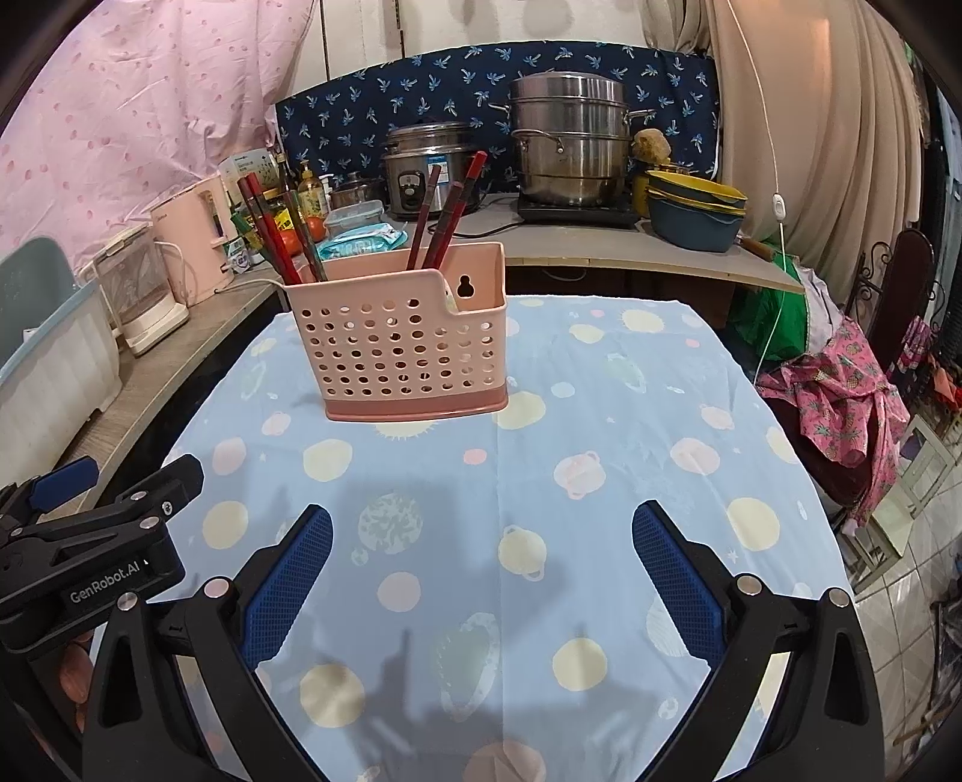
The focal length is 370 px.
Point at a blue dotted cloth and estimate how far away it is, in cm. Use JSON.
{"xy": [482, 628], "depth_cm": 20.3}
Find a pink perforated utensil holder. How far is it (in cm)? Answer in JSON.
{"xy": [389, 351], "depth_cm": 30.3}
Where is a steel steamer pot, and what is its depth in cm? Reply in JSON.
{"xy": [569, 120], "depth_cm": 59.9}
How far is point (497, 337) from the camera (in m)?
0.310
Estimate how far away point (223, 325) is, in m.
0.467
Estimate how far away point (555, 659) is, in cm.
18.3
